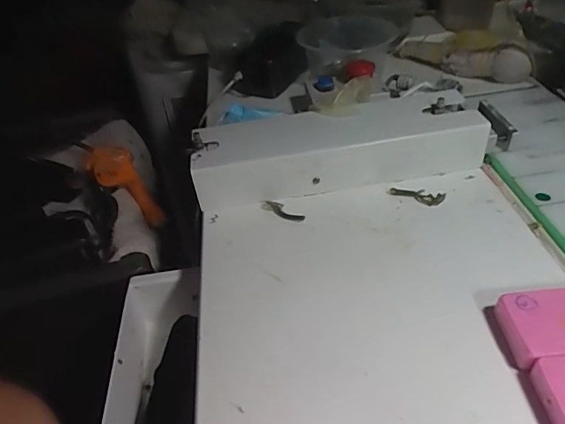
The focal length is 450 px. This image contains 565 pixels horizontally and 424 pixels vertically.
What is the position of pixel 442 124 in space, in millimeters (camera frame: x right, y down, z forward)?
(138, -76, 387)

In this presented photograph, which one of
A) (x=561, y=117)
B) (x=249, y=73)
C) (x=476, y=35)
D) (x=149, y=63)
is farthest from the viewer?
(x=149, y=63)

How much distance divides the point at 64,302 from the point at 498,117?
47.3cm

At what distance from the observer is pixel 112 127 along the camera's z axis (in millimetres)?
695

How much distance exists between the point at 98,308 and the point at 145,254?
0.081m

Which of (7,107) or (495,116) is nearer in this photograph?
(495,116)

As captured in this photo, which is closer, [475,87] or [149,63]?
[475,87]

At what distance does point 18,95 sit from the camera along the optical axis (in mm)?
770

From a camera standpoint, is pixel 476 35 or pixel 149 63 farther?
pixel 149 63

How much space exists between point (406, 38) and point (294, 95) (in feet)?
0.667

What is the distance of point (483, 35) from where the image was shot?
0.646m

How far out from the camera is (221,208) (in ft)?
1.301

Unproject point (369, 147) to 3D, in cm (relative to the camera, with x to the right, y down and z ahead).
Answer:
(7.3, -5.4, 37.9)

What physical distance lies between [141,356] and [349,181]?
0.792 feet

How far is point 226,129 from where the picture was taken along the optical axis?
0.422 metres

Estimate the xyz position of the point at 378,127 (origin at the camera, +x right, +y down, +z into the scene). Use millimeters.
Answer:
(85, -74, 396)

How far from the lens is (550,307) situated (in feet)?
0.875

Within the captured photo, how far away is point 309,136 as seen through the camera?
38.3cm

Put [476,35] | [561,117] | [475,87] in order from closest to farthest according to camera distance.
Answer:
[561,117] → [475,87] → [476,35]

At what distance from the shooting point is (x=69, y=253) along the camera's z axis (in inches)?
18.99

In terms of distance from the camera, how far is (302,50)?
50.4 centimetres

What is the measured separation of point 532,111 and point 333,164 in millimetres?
240

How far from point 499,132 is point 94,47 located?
2.653 ft
